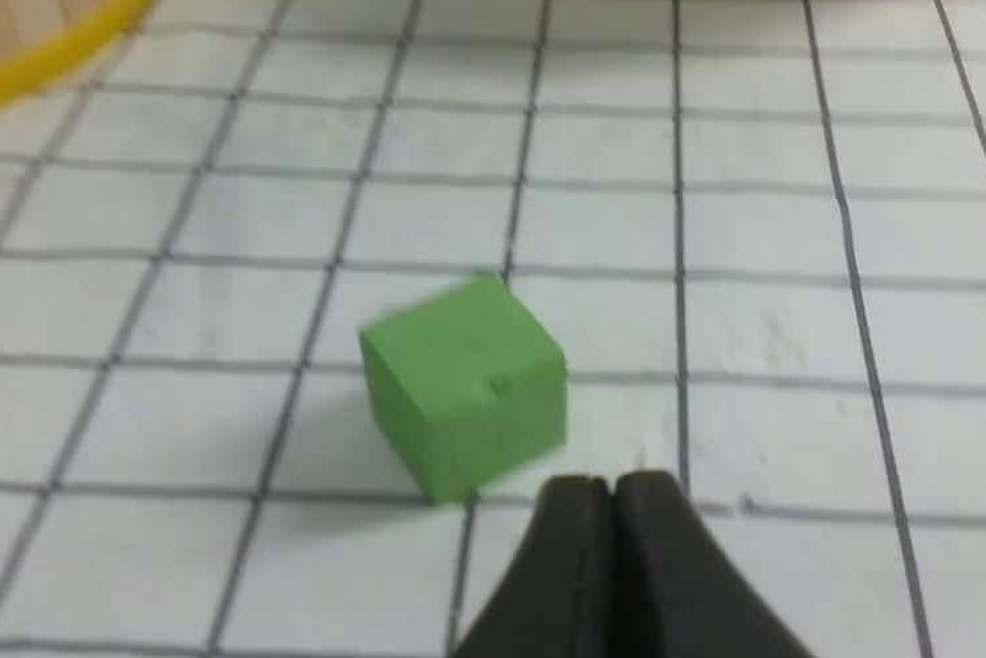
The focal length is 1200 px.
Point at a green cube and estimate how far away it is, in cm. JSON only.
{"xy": [468, 388], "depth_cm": 25.3}
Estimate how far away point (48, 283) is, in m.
0.329
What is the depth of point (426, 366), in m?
0.257
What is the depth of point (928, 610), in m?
0.252
